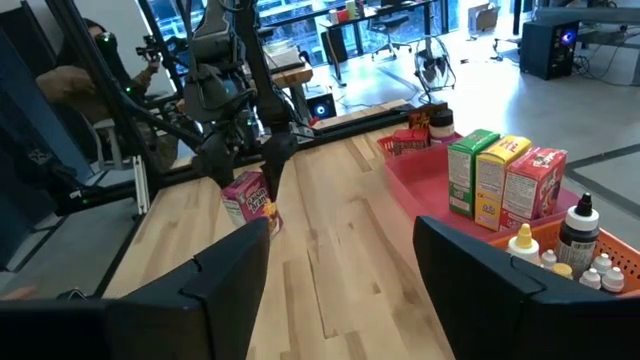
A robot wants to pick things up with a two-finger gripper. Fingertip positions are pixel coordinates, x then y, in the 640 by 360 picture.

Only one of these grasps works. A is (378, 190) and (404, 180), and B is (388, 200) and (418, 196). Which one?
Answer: B

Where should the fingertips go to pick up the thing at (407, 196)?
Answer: [[391, 206], [421, 197]]

